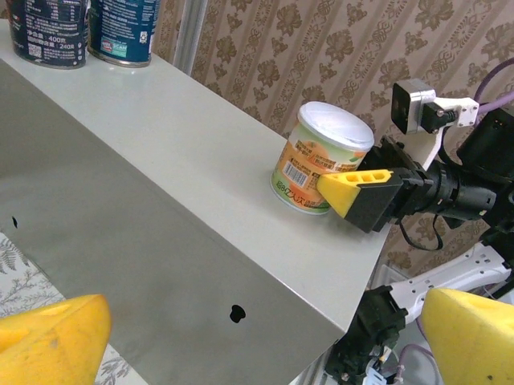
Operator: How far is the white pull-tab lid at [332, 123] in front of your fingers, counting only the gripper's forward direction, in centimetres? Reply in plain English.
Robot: Projected onto the approach axis, the distance from the fingertips to the white pull-tab lid at [332, 123] comes to 21 cm.
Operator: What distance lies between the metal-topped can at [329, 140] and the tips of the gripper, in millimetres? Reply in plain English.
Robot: The separation between the fingertips and the metal-topped can at [329, 140] measures 197 mm.
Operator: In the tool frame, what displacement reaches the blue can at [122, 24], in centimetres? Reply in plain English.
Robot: The hand-frame displacement from the fingertips to the blue can at [122, 24] is 17 cm left, 9 cm up and 36 cm forward.
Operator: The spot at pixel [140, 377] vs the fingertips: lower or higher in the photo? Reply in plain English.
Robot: In the photo, the spot at pixel [140, 377] appears lower than the fingertips.
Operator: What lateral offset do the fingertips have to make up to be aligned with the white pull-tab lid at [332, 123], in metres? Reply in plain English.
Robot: The side offset from the fingertips to the white pull-tab lid at [332, 123] works out to 0.06 m right.
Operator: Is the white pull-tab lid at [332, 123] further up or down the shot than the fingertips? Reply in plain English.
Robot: In the shot, the white pull-tab lid at [332, 123] appears further up.
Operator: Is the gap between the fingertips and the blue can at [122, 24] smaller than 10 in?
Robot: No
